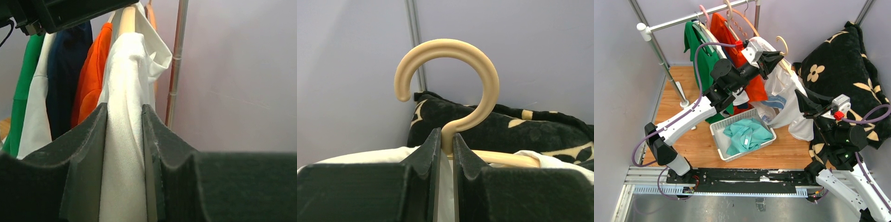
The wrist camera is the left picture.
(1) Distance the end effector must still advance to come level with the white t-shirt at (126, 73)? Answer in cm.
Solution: 2.0 centimetres
